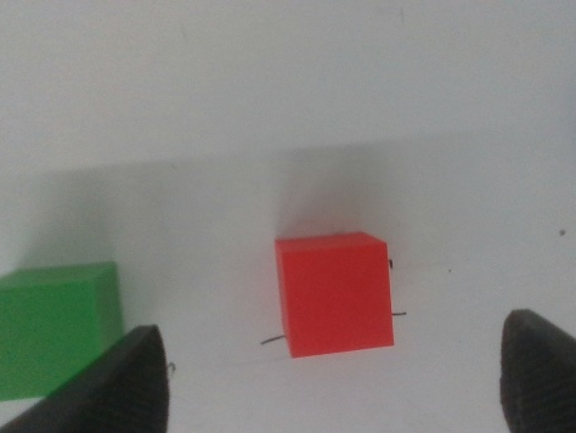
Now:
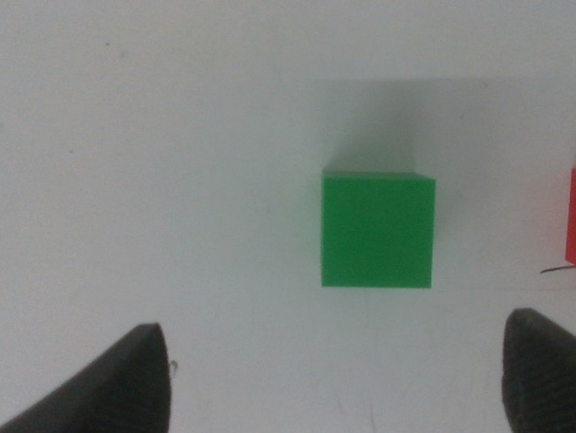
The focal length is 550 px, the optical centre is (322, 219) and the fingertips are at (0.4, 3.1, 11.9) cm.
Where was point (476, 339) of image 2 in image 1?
[206, 420]
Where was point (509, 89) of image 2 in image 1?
[198, 168]
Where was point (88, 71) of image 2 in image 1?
out of view
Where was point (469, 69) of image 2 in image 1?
[154, 152]
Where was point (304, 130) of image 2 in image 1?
out of view
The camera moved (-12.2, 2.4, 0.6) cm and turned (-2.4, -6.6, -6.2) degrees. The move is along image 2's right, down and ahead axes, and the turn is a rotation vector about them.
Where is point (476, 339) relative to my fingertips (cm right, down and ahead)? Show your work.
Same point in image 1: (206, 420)
Lens distortion: small
Without the rotation = (206, 420) rotated by (2.4, 6.6, 6.2) degrees = (253, 381)
Parallax in x = 253 - 476 = -223 px
Pixels from centre = 253 - 322 = -69 px
Depth = (focal length × move right - pixels from centre × move ahead) / parallax = (550 × (-12.2) - (-69) × 0.6) / (-223) = (-6710 - (-41.4)) / (-223) = -6668.6 / (-223) = 29.9 cm
Right of the camera = (x - centre x) × depth / focal length = (476 - 322) × 29.9 / 550 = 8.4 cm
Down from the camera = (y - centre y) × depth / focal length = (339 - 219) × 29.9 / 550 = 6.5 cm
Offset = (right, down, depth) - fingertips = (8.4, 6.5, 29.9) - (0.4, 3.1, 11.9) = (8.0, 3.4, 18.0) cm
If I closed now, would that point be between the fingertips? no
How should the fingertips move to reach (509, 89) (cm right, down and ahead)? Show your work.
Same point in image 1: (198, 168)
Lens distortion: small
Without the rotation = (198, 168) rotated by (2.4, 6.6, 6.2) degrees = (270, 136)
Parallax in x = 270 - 509 = -239 px
Pixels from centre = 270 - 322 = -52 px
Depth = (focal length × move right - pixels from centre × move ahead) / parallax = (550 × (-12.2) - (-52) × 0.6) / (-239) = (-6710 - (-31.2)) / (-239) = -6678.8 / (-239) = 27.9 cm
Right of the camera = (x - centre x) × depth / focal length = (509 - 322) × 27.9 / 550 = 9.5 cm
Down from the camera = (y - centre y) × depth / focal length = (89 - 219) × 27.9 / 550 = -6.6 cm
Offset = (right, down, depth) - fingertips = (9.5, -6.6, 27.9) - (0.4, 3.1, 11.9) = (9.1, -9.7, 16.0) cm
If I closed now, would that point be between the fingertips? no
